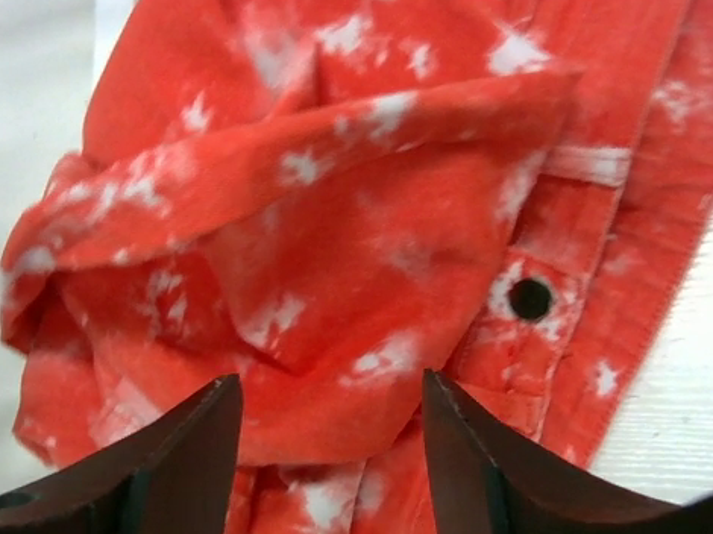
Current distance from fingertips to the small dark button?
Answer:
approximately 12.7 centimeters
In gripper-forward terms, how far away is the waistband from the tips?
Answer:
approximately 9.6 centimeters
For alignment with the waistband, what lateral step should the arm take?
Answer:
9.9 centimeters right
